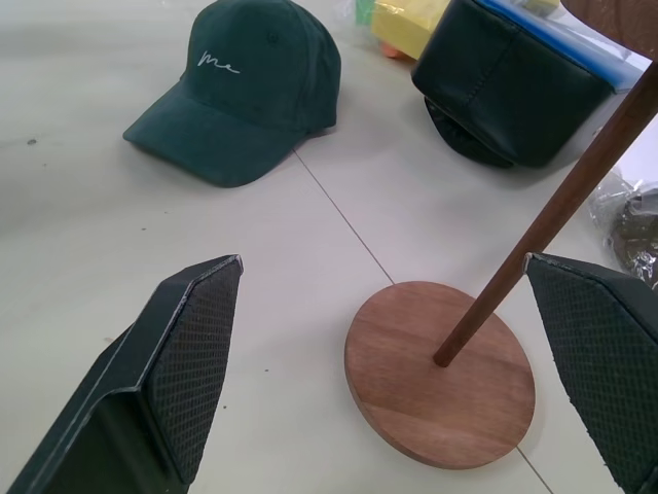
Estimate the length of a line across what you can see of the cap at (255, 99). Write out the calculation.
Real size ≈ 14.4 cm
Opposite edges: (188, 57), (309, 133)
Apparent size = √((309 − 188)² + (133 − 57)²) = 143 px
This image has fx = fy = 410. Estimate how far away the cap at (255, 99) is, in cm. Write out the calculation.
Depth = focal length × real size / apparent size = 410 × 14.4 / 143 = 41.3 cm
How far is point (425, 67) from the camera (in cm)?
46.3
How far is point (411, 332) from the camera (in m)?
0.31
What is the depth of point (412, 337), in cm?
30.5
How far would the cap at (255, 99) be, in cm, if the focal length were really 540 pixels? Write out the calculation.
Depth = focal length × real size / apparent size = 540 × 14.4 / 143 = 54.4 cm
